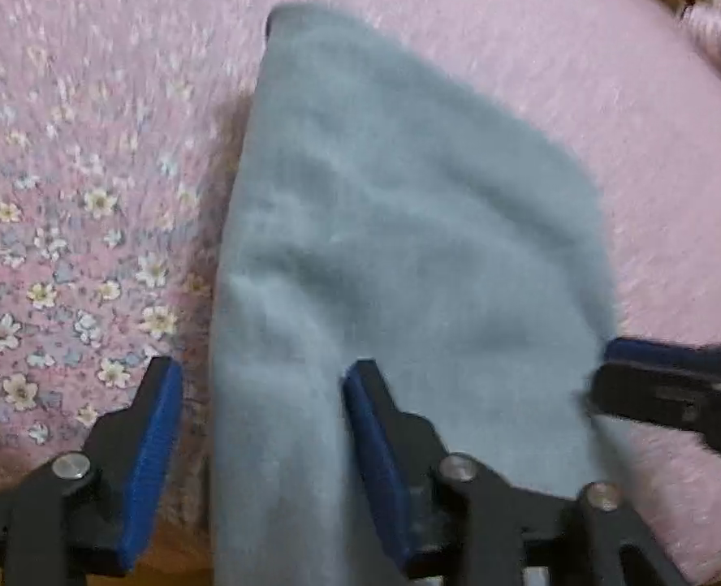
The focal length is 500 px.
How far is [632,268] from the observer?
0.25 metres

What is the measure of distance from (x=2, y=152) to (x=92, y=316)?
68 mm

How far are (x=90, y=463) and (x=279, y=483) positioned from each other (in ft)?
0.14

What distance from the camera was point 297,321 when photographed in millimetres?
122

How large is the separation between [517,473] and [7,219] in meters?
0.18

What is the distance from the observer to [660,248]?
276 millimetres

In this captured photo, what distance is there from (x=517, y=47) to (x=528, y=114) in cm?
10.1

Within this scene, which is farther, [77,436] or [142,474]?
[77,436]

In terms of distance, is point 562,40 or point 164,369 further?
point 562,40

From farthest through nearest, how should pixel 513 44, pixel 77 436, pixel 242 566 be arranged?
pixel 513 44 > pixel 77 436 > pixel 242 566

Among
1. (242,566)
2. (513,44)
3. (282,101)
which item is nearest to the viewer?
(242,566)

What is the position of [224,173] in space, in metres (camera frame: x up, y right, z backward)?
(0.040, -0.045, -0.160)

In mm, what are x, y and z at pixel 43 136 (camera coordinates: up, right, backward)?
(52, -105, -137)

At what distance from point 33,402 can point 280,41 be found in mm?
141

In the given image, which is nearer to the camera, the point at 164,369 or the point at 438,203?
the point at 164,369

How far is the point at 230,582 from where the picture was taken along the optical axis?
93 millimetres

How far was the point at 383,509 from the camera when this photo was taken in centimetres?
8.4

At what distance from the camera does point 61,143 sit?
0.456 ft

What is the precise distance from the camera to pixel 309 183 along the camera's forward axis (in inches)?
5.56

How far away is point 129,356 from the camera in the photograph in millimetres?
124

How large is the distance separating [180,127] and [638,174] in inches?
12.20

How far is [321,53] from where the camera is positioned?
0.16m

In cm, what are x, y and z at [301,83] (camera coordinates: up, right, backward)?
(6.8, -1.8, -15.2)
